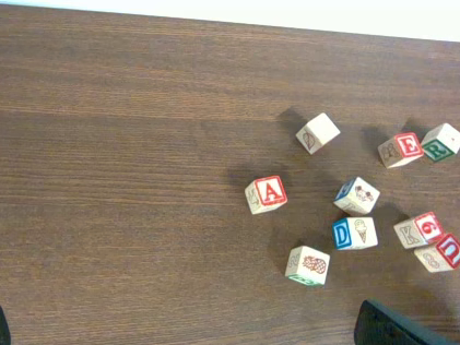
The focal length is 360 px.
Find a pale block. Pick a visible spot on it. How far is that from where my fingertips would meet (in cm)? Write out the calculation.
Where the fingertips would meet: at (180, 323), depth ≈ 9.5 cm
Pale block: at (308, 261), depth ≈ 35.3 cm
Forward = object depth - fingertip depth = 35.3 - 9.5 = 25.8 cm
Right of the fingertips ≈ 12.5 cm
Down from the fingertips ≈ 3.0 cm
Distance = √(forward² + right² + down²) = √(25.8² + 12.5² + 3.0²) = 28.8 cm
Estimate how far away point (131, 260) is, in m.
0.356
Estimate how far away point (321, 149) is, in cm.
43.5
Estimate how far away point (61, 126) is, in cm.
38.9
